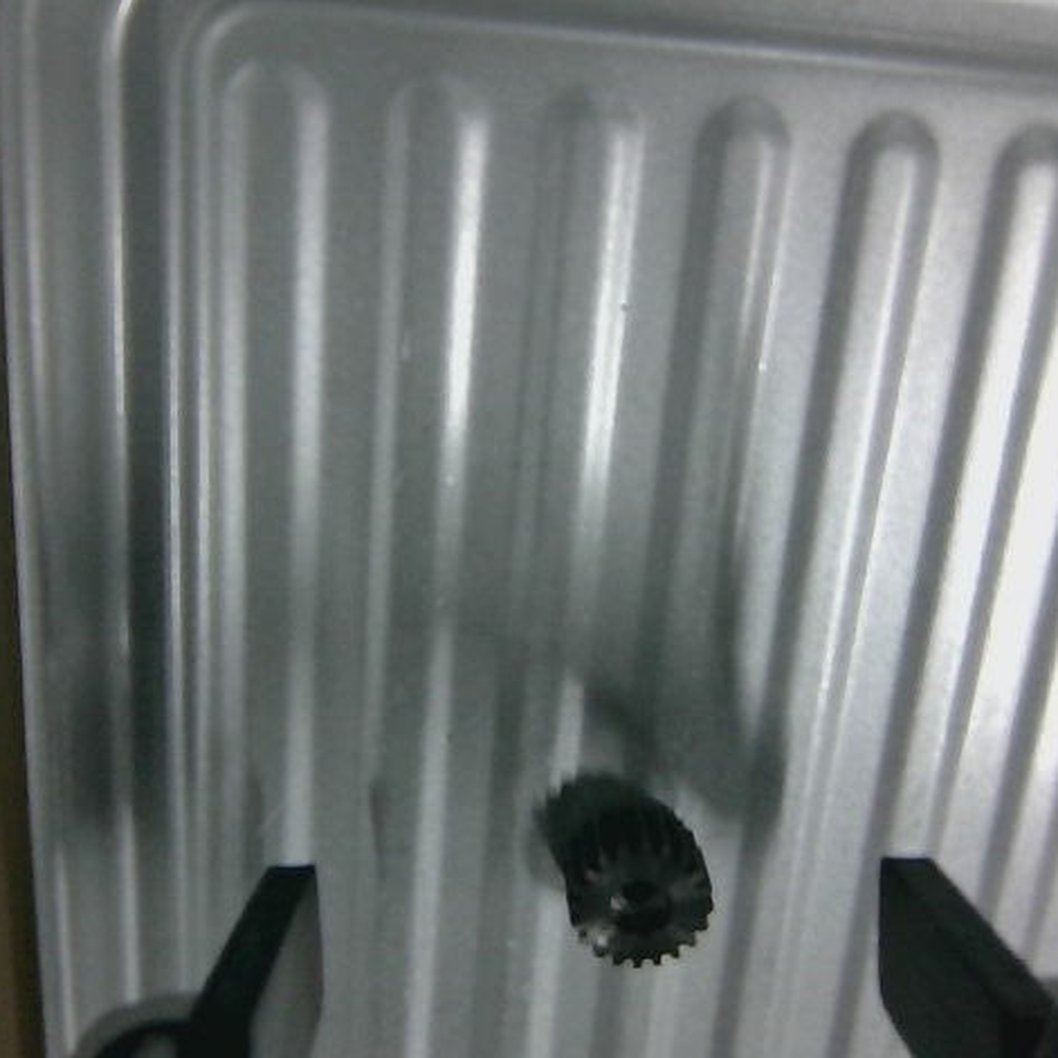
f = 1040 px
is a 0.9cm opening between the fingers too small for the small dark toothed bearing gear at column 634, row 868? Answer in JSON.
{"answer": true}
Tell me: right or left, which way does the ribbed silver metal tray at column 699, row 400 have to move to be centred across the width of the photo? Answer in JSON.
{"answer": "left"}
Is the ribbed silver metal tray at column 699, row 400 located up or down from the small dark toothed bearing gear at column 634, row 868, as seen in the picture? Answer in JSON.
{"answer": "up"}
